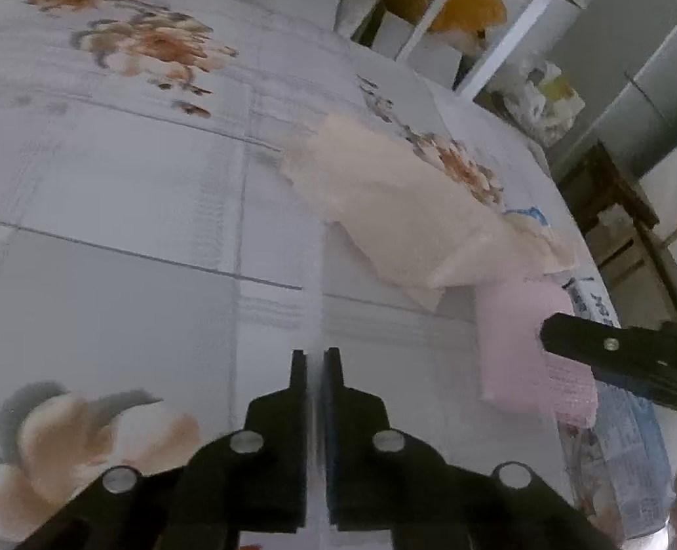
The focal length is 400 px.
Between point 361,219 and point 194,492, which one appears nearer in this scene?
point 194,492

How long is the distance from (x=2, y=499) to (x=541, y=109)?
5.402 feet

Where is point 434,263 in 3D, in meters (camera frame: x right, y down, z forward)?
(0.052, -0.006, 0.215)

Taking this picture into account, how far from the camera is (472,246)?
0.21 metres

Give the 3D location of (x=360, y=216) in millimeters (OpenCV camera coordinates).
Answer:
(12, -32, 220)

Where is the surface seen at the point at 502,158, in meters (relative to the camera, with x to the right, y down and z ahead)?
(0.187, -0.129, 0.415)

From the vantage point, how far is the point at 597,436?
0.754 ft

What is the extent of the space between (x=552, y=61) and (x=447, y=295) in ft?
6.99

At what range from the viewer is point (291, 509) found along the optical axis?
0.07 meters

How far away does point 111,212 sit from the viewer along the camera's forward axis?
0.15m

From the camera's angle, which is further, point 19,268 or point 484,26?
point 484,26

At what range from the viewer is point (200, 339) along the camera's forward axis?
0.477 ft

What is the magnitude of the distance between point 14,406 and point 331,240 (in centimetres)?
16.5

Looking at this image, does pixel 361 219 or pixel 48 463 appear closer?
pixel 48 463

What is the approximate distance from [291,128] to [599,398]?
285 mm

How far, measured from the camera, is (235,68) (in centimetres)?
27.2

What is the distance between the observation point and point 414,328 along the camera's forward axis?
0.666 feet

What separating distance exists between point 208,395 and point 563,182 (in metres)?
1.80

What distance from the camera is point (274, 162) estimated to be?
0.739 ft

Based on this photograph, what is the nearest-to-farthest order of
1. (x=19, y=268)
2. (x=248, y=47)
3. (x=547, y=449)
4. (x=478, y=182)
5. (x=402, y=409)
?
1. (x=19, y=268)
2. (x=402, y=409)
3. (x=547, y=449)
4. (x=248, y=47)
5. (x=478, y=182)

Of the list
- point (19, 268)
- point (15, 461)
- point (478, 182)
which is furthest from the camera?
point (478, 182)

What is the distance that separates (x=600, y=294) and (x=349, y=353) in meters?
0.23

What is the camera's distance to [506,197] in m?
0.36
